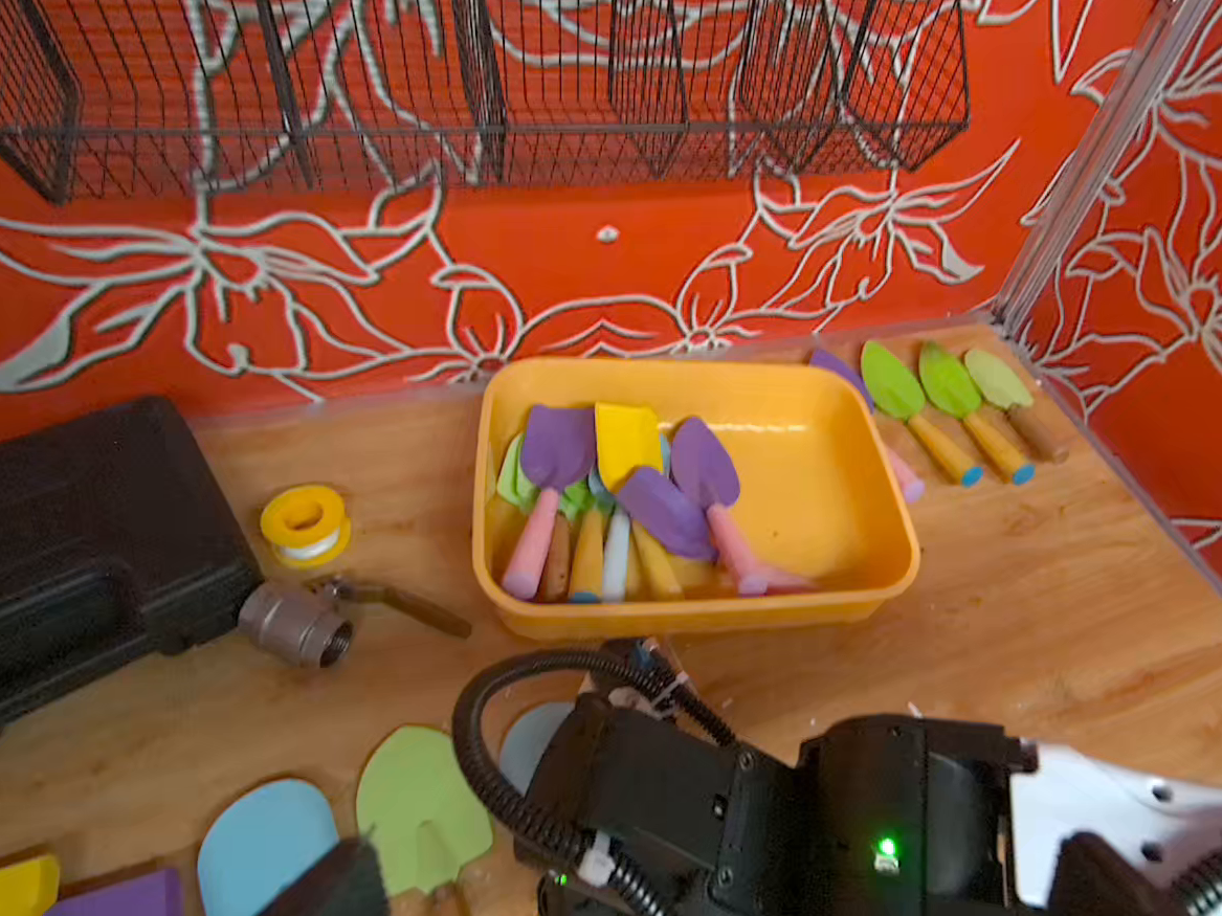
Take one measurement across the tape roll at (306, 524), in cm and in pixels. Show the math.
True size ≈ 6.4 cm
Edge pixels: (287, 490), (327, 560)
Apparent size = √((327 − 287)² + (560 − 490)²) = 81 px
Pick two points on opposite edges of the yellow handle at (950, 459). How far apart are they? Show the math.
True size ≈ 9.6 cm
Edge pixels: (908, 419), (974, 482)
Apparent size = √((974 − 908)² + (482 − 419)²) = 91 px
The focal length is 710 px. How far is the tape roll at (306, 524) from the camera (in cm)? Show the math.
Depth = focal length × true size ÷ apparent size = 710 × 6.4 ÷ 81 = 56.1 cm
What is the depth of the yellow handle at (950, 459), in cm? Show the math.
Depth = focal length × true size ÷ apparent size = 710 × 9.6 ÷ 91 = 74.9 cm
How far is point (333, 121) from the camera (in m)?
0.51
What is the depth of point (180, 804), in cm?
44.0
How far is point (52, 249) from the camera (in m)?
0.50
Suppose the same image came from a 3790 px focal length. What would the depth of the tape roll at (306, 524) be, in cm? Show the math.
Depth = focal length × true size ÷ apparent size = 3790 × 6.4 ÷ 81 = 299.5 cm
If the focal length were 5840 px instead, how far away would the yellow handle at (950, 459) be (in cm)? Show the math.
Depth = focal length × true size ÷ apparent size = 5840 × 9.6 ÷ 91 = 616.1 cm
